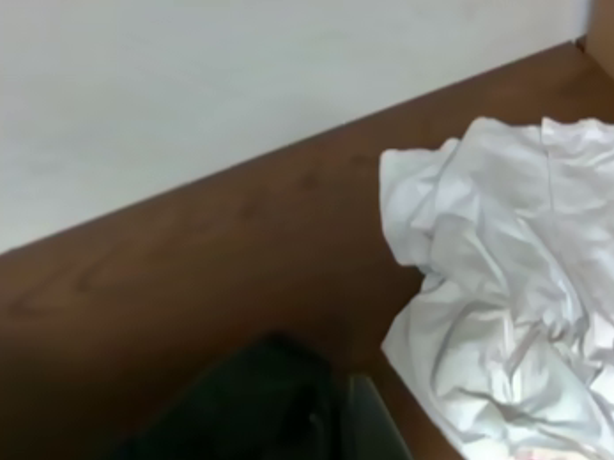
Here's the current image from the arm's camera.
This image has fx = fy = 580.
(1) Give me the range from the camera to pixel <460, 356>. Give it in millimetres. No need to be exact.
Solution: ~573 millimeters
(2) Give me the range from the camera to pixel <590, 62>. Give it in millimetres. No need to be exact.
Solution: ~814 millimeters
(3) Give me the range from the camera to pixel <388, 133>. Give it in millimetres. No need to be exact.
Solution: ~818 millimeters
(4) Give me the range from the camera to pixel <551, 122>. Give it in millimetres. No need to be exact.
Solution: ~748 millimeters
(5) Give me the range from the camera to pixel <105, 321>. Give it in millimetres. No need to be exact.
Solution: ~739 millimeters
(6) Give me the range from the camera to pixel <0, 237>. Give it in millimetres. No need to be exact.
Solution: ~822 millimeters
